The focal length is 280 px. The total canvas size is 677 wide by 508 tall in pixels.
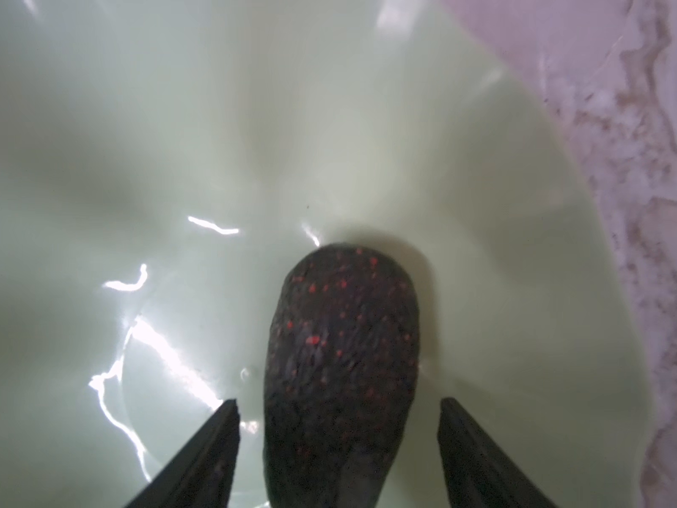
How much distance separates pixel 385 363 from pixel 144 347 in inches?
3.62

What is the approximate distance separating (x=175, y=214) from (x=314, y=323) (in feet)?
0.220

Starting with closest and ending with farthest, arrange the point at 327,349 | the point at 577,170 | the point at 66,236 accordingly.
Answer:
the point at 327,349, the point at 66,236, the point at 577,170

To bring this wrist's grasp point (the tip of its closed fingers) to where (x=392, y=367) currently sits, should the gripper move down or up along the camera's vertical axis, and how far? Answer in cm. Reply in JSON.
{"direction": "up", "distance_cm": 1.8}

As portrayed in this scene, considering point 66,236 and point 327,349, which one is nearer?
point 327,349

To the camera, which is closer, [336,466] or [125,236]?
[336,466]

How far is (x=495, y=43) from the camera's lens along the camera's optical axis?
0.415 ft

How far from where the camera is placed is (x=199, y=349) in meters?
0.113

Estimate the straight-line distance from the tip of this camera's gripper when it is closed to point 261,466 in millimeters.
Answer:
48

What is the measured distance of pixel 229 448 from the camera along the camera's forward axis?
86 mm

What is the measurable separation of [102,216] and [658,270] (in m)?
0.253

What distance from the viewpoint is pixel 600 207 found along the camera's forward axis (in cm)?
13.9

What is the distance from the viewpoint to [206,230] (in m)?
0.108

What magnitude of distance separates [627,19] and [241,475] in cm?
26.0

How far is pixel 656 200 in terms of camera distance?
143 millimetres

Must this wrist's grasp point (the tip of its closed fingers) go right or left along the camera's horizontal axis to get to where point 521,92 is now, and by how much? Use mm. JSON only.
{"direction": "right", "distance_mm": 85}

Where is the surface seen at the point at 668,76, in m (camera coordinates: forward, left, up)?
(0.140, -0.165, 0.083)

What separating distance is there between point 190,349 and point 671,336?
0.235m

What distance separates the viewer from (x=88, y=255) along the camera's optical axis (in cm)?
10.1

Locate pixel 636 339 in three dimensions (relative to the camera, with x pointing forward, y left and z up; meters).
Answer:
(0.146, -0.153, -0.041)

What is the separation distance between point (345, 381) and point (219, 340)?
0.059m

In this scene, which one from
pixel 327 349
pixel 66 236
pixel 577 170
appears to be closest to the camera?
pixel 327 349

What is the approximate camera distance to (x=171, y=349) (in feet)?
0.365

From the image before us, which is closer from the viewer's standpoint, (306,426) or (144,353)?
(306,426)

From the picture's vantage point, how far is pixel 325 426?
0.081 meters

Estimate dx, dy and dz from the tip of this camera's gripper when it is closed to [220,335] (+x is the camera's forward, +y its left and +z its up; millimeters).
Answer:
(18, 46, 19)

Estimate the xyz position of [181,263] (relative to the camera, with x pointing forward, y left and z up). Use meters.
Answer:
(0.109, 0.059, -0.003)
